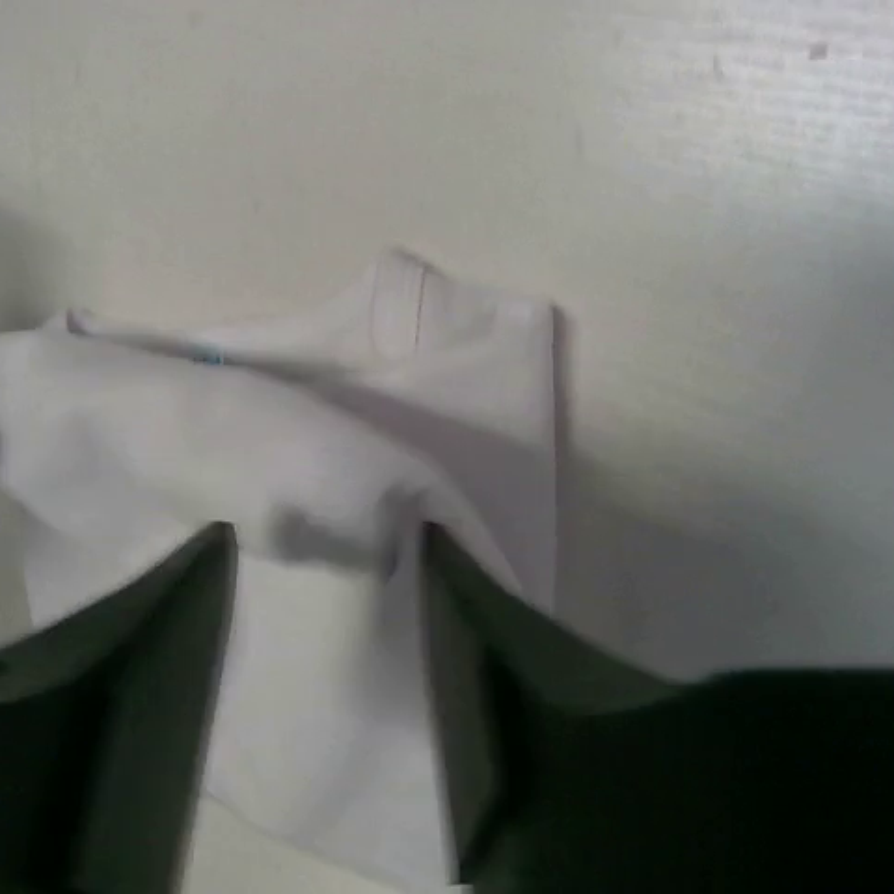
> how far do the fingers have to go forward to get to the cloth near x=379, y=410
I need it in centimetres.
roughly 6.7 cm
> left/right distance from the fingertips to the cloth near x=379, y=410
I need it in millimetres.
13 mm to the right
